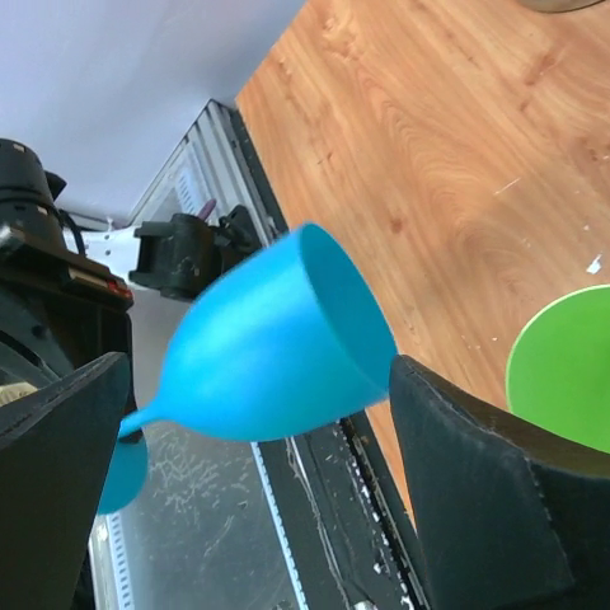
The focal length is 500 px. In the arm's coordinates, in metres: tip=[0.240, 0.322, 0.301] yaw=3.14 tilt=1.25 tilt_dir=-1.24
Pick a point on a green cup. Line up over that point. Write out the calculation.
Green cup: pixel (596, 375)
Spot straight below the gripper: (365, 378)
Gap right in the picture ≈ 0.048 m
Gap up in the picture ≈ 0.006 m
Picture right, in the arm's axes = (cos(yaw), sin(yaw)) = (cos(3.14), sin(3.14)) = (-1.000, 0.002)
Picture up, in the arm's axes = (-sin(yaw), cos(yaw)) = (-0.002, -1.000)
Move = gap right · picture right + gap up · picture up = 0.048 · (-1.000, 0.002) + 0.006 · (-0.002, -1.000) = (-0.048, -0.006) m
Target = tip + move = (0.240, 0.322) + (-0.048, -0.006) = (0.192, 0.316) m
Distance to move = √((-0.048)² + (-0.006)²) = 0.048 m
Lined up already (within 0.02 m)? 0.048 ≥ 0.02, so no
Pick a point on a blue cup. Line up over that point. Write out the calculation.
Blue cup: pixel (280, 352)
Spot straight below the gripper: (365, 378)
Gap right in the picture ≈ -0.024 m
Gap up in the picture ≈ 0.010 m
Picture right, in the arm's axes = (cos(yaw), sin(yaw)) = (cos(3.14), sin(3.14)) = (-1.000, 0.002)
Picture up, in the arm's axes = (-sin(yaw), cos(yaw)) = (-0.002, -1.000)
Move = gap right · picture right + gap up · picture up = -0.024 · (-1.000, 0.002) + 0.010 · (-0.002, -1.000) = (0.024, -0.010) m
Target = tip + move = (0.240, 0.322) + (0.024, -0.010) = (0.264, 0.312) m
Distance to move = √(0.024² + (-0.010)²) = 0.026 m
Lined up already (within 0.02 m)? 0.026 ≥ 0.02, so no
